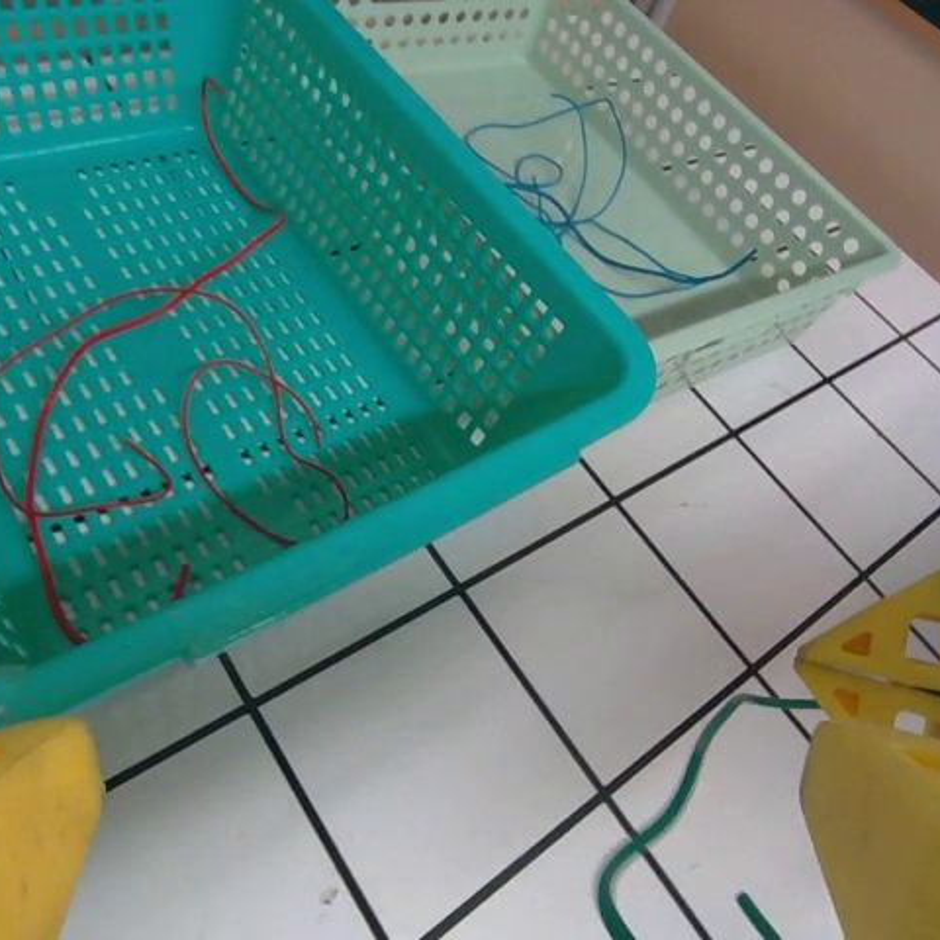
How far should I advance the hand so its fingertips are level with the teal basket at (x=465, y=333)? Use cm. Still 27.0 cm.
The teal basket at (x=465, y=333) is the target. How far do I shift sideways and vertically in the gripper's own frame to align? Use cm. Move 0.8 cm right and 2.6 cm down.
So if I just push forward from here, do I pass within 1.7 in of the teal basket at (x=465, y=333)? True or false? true
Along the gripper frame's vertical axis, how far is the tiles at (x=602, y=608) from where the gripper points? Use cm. Move the gripper 13.7 cm down.
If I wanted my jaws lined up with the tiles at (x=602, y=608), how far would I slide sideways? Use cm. 7.0 cm right, more or less.
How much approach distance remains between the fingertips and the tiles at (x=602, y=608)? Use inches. About 8.6 in, forward only.
